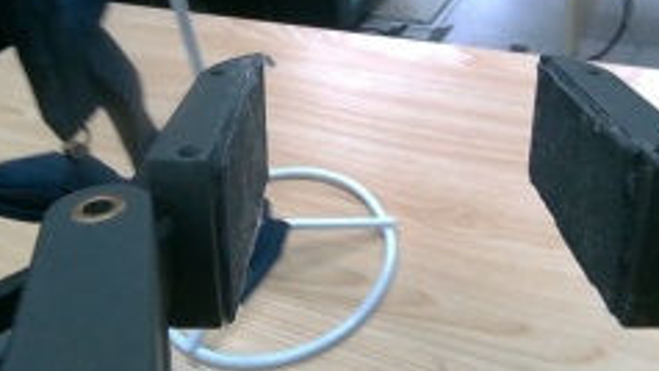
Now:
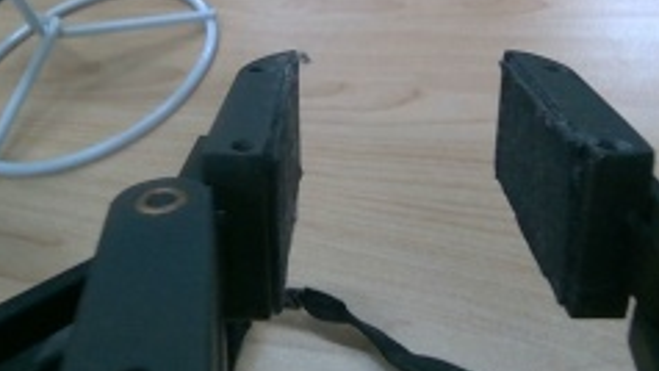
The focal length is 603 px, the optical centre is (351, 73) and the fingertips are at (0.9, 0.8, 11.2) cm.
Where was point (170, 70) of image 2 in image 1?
[352, 274]
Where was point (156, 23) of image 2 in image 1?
[338, 225]
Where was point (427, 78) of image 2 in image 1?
[608, 337]
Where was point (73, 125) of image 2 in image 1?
[264, 317]
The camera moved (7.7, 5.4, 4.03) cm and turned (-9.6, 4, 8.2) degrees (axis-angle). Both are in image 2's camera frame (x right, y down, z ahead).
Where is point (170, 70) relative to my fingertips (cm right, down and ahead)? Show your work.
Match in image 1: (352, 274)
Lens distortion: small
Without the rotation = (352, 274) rotated by (9.6, -4, -8.2) degrees = (331, 168)
Shift in x = 331 − 170 = 161 px
Pixels from centre = 331 − 351 = -20 px
Depth = (focal length × move right − pixels from centre × move ahead) ÷ shift = (603 × 7.7 − (-20) × 4.03) ÷ 161 = (4643.1 − (-80.6)) ÷ 161 = 4723.7 ÷ 161 = 29.3 cm
Right of the camera = (x − centre x) × depth ÷ focal length = (170 − 351) × 29.3 ÷ 603 = -8.8 cm
Down from the camera = (y − centre y) × depth ÷ focal length = (70 − 73) × 29.3 ÷ 603 = -0.1 cm
From the fingertips = (right, down, depth) − fingertips = (-8.8, -0.1, 29.3) − (0.9, 0.8, 11.2) = (-9.7, -0.9, 18.1) cm
Between the fingers? no
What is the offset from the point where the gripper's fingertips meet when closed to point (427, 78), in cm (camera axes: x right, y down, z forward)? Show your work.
Match in image 1: (608, 337)
Lens distortion: small
Without the rotation = (608, 337) rotated by (9.6, -4, -8.2) degrees = (573, 186)
Shift in x = 573 − 427 = 146 px
Pixels from centre = 573 − 351 = 222 px
Depth = (focal length × move right − pixels from centre × move ahead) ÷ shift = (603 × 7.7 − 222 × 4.03) ÷ 146 = (4643.1 − 894.66) ÷ 146 = 3748.44 ÷ 146 = 25.7 cm
Right of the camera = (x − centre x) × depth ÷ focal length = (427 − 351) × 25.7 ÷ 603 = 3.2 cm
Down from the camera = (y − centre y) × depth ÷ focal length = (78 − 73) × 25.7 ÷ 603 = 0.2 cm
From the fingertips = (right, down, depth) − fingertips = (3.2, 0.2, 25.7) − (0.9, 0.8, 11.2) = (2.3, -0.6, 14.5) cm
Between the fingers? no
